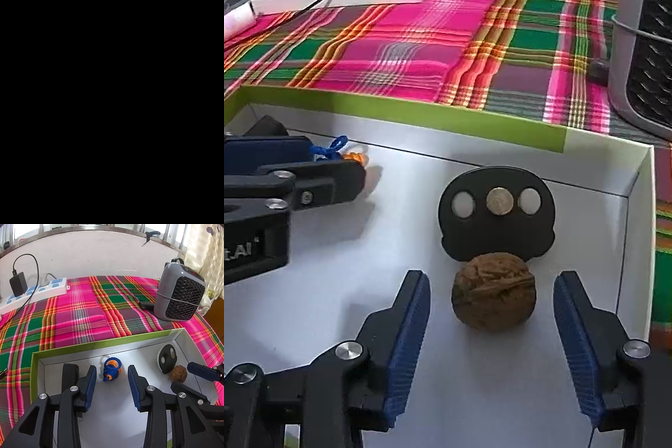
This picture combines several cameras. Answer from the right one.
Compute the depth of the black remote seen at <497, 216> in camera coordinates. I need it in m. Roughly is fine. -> 0.14 m
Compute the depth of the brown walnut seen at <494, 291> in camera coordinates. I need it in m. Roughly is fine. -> 0.12 m
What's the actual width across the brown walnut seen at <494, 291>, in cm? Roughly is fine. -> 3 cm
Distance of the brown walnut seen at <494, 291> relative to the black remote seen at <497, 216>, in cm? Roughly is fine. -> 3 cm
